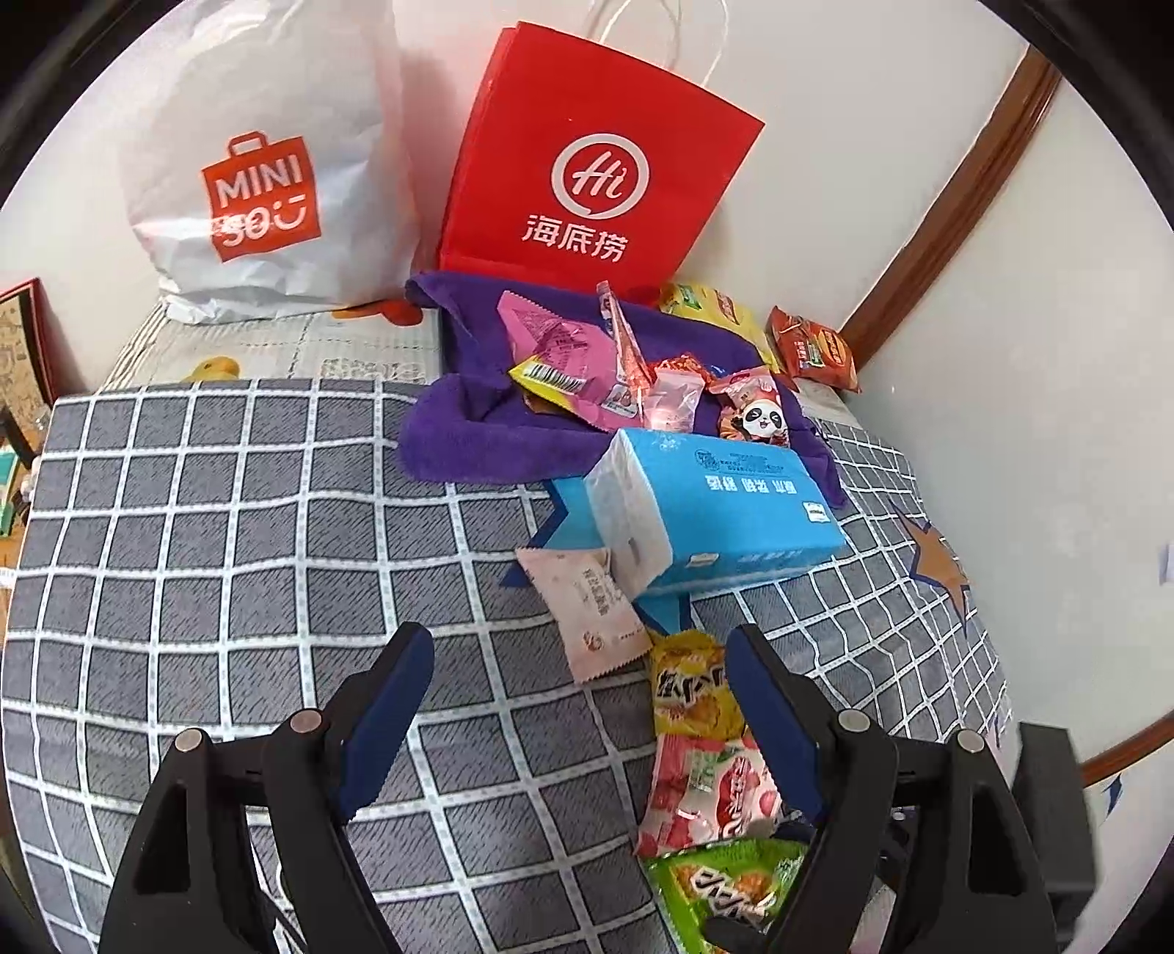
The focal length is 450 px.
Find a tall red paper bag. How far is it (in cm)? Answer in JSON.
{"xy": [596, 164], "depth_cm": 29.5}
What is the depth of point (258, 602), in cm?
16.8
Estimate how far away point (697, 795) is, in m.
0.16
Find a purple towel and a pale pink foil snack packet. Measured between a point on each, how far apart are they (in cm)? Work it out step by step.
Purple towel: pixel (470, 428), depth ≈ 23.4 cm
Pale pink foil snack packet: pixel (601, 630), depth ≈ 21.3 cm
Gap across the image ≈ 12.2 cm
Depth gap = 23.4 - 21.3 = 2.1 cm
Total distance = sqrt(gap across the image^2 + depth gap^2) = sqrt(12.2^2 + 2.1^2) = 12.4 cm
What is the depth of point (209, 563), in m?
0.17
